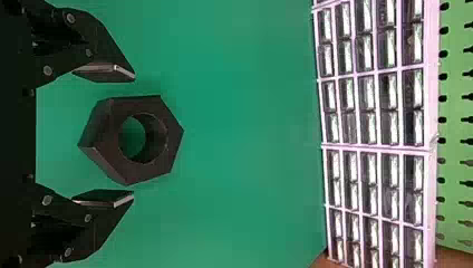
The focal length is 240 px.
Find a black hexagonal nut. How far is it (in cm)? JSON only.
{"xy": [132, 170], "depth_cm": 23.7}
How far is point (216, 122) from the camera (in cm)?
37.0
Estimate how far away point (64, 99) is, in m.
0.23
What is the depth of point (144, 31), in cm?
28.9
